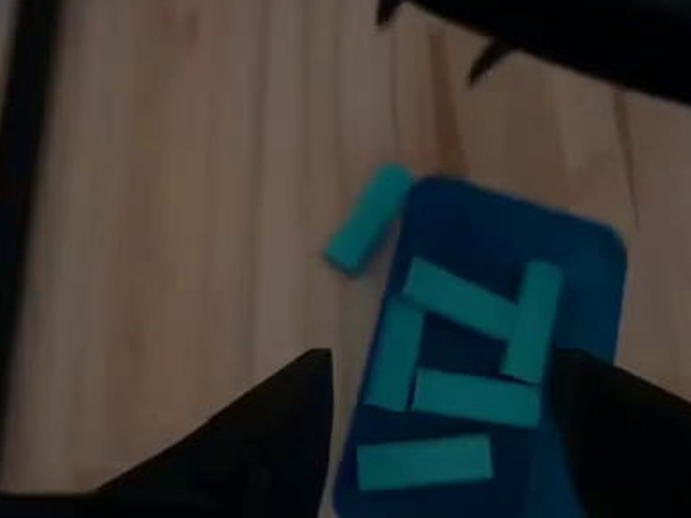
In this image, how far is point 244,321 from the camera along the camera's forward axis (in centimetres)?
33.9

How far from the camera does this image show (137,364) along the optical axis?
0.328 m

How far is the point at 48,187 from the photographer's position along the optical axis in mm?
354

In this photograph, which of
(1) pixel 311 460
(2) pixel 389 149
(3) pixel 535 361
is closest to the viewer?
(1) pixel 311 460

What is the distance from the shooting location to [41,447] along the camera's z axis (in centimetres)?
31.0

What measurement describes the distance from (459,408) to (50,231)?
257 millimetres

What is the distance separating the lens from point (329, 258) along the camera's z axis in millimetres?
345

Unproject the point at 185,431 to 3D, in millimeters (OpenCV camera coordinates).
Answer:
(-87, 95, 319)

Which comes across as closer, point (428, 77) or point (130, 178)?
point (130, 178)

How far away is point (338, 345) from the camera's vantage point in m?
0.340

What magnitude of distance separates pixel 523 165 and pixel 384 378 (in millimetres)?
177

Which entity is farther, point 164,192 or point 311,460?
point 164,192

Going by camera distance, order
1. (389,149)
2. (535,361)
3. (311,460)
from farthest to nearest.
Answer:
(389,149)
(535,361)
(311,460)

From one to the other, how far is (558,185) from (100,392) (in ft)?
1.020

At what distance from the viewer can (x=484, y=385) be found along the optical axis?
0.322m

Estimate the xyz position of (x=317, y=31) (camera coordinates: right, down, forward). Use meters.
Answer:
(-0.019, -0.157, 0.402)

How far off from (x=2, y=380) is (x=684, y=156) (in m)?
0.457

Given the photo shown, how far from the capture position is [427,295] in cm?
33.0

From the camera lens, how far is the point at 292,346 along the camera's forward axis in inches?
13.27

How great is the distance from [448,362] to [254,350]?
4.43 inches

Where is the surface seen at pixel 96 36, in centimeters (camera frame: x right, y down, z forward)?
(-16.0, -14.4, 38.6)

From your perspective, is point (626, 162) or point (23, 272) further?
point (626, 162)

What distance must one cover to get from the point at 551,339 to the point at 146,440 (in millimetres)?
236
